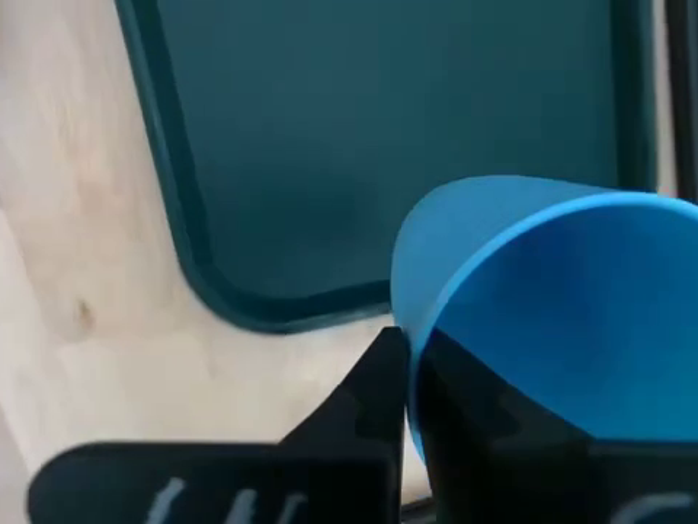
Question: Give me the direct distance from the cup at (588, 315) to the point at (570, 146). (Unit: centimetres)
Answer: 24.3 cm

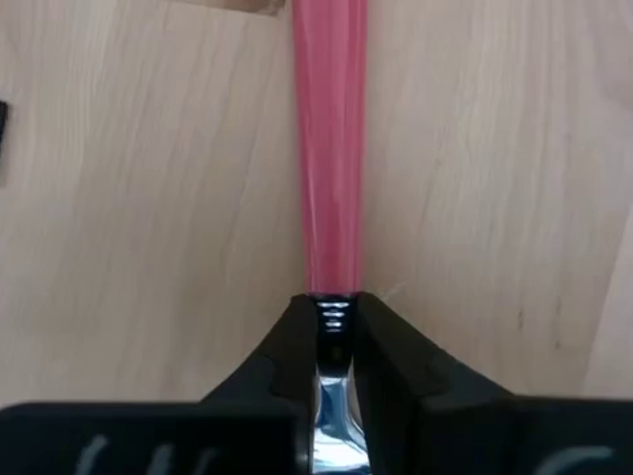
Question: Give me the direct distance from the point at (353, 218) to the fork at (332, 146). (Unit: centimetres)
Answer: 1.6 cm

